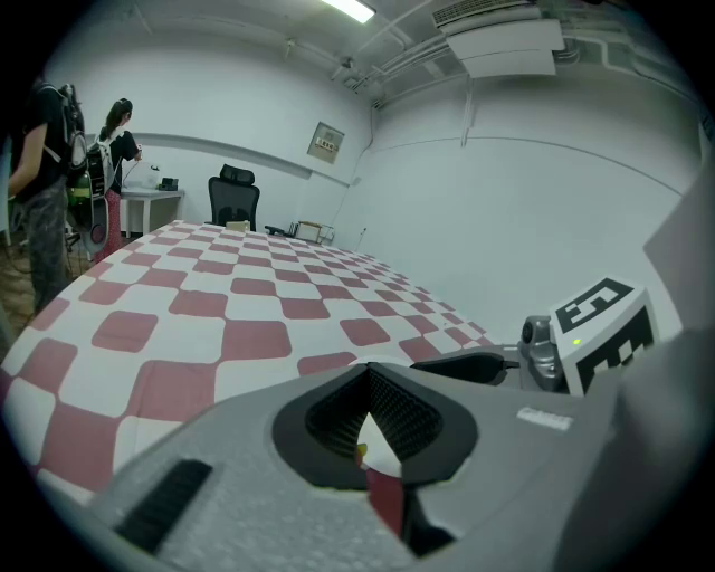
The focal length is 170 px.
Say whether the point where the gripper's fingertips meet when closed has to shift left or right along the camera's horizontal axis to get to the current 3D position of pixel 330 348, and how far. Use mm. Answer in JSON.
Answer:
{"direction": "left", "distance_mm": 53}

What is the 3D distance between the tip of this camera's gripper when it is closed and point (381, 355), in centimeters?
13.6

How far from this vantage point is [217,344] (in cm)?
15.4

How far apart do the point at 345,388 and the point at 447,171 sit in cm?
192.2

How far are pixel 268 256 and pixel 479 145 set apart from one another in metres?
1.906

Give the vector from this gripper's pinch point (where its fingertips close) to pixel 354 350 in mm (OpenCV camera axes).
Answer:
(-19, 45, 129)

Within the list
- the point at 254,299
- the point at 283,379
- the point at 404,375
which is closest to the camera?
the point at 404,375

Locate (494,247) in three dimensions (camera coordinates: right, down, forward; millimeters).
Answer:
(988, -273, 1066)

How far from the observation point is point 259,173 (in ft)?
6.282

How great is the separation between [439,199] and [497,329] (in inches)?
48.71

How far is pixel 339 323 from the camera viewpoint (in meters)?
0.287

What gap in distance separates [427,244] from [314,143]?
2189mm

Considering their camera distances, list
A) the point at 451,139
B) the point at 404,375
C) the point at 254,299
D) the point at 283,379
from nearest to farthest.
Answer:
the point at 404,375 < the point at 283,379 < the point at 254,299 < the point at 451,139

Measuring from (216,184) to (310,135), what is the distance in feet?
5.340

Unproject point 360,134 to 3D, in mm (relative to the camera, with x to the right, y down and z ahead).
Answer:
(-36, -2449, 2239)

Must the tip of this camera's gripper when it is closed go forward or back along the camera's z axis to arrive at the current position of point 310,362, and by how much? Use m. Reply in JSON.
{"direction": "forward", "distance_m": 0.081}

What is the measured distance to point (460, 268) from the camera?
4.179 feet

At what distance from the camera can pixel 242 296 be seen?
0.822 ft

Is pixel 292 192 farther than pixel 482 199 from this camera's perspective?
Yes

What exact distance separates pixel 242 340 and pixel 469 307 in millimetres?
1423

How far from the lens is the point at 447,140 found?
1345 millimetres

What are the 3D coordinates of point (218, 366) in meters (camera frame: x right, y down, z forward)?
(-0.148, 0.086, 0.132)

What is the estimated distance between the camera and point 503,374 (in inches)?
4.01

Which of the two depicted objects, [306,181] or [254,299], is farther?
[306,181]

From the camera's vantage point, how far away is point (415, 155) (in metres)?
1.666

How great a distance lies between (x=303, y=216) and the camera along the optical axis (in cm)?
251.4
